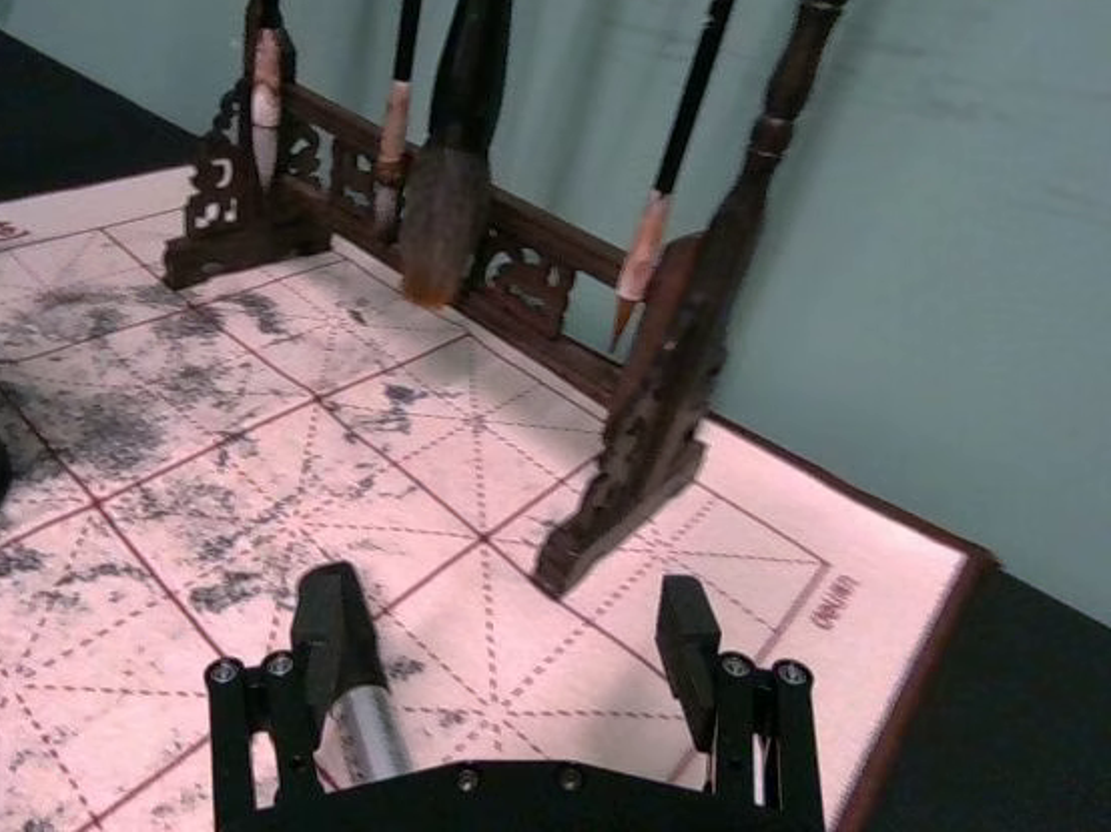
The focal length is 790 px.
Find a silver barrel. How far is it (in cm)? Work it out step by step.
Pixel: (372, 730)
Edge pixels: (343, 741), (395, 725)
Apparent size = √((395 − 343)² + (741 − 725)²) = 54 px
Real size ≈ 1.5 cm
Distance = focal length × real size ÷ apparent size = 790 × 1.5 ÷ 54 = 21.9 cm
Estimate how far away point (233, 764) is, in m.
0.12
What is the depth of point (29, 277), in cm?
40.1
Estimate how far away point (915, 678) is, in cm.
27.4
